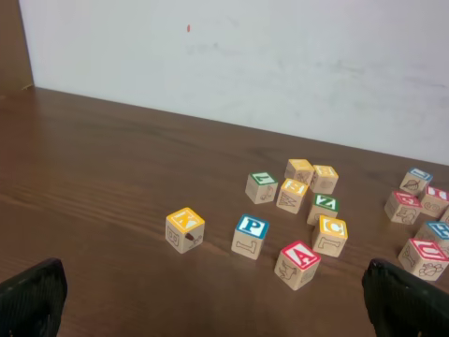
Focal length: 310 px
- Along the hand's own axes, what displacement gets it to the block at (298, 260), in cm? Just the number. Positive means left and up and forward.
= [-8.2, -13.3, 15.0]
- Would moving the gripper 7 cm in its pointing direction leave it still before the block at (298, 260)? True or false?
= true
